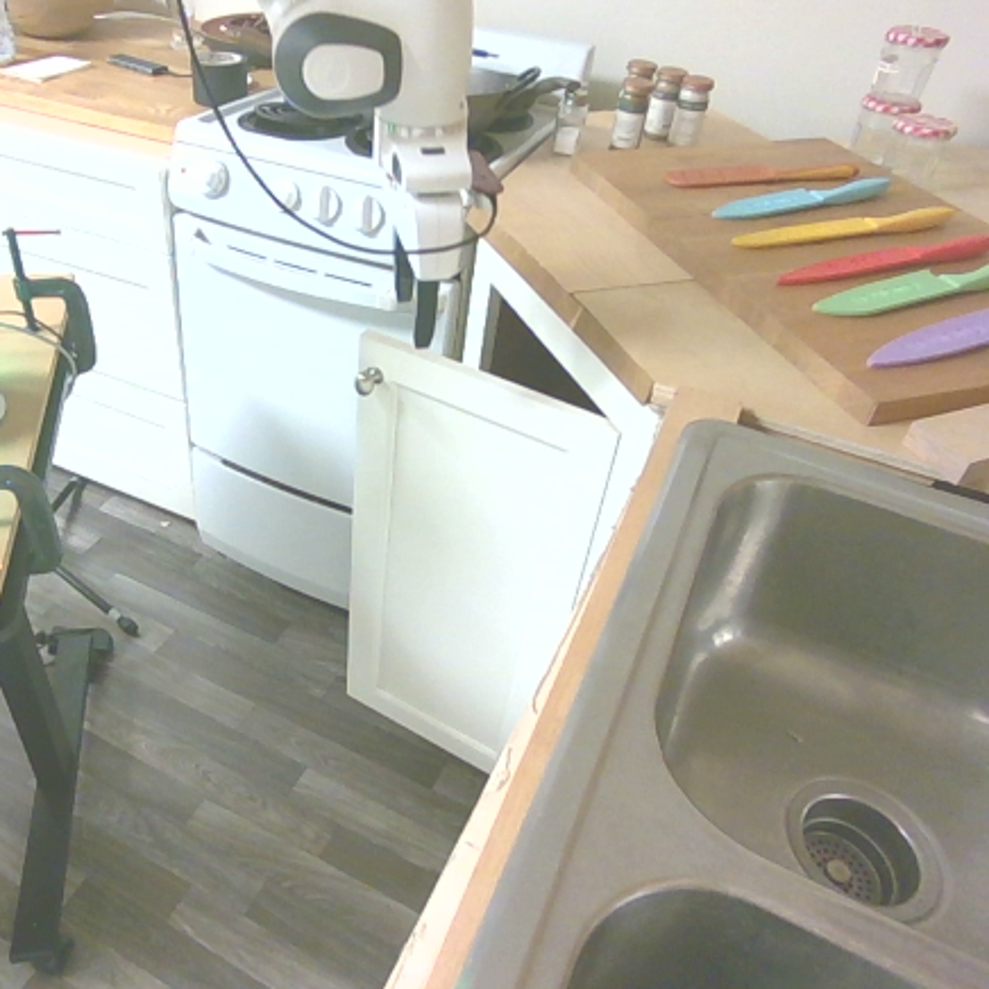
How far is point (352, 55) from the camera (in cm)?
74.4
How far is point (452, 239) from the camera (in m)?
0.805
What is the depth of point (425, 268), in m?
0.817
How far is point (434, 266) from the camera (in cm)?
81.7
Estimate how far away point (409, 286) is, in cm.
98.4
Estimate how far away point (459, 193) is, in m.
0.800
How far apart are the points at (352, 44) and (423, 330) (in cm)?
28.6
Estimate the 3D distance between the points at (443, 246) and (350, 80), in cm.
16.2
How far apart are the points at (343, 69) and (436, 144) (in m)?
0.108
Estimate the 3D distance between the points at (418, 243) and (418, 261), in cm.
1.8
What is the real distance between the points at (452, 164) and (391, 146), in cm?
6.1
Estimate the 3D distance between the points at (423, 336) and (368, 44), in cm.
29.2
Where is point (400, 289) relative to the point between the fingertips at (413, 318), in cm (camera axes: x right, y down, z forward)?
-1.4, -3.6, 2.1
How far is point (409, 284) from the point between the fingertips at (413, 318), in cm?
4.5
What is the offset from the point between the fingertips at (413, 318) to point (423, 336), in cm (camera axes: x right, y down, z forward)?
0.7, 2.5, -4.2
